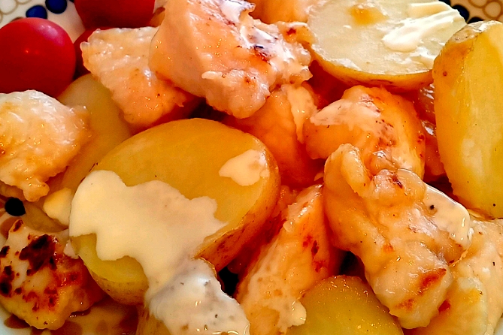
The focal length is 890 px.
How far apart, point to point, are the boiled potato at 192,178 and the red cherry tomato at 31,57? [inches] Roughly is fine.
3 in
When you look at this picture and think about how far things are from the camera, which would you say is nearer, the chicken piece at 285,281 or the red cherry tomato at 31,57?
the chicken piece
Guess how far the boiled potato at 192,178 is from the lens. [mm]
227 mm
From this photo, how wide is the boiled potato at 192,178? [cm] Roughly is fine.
4 cm
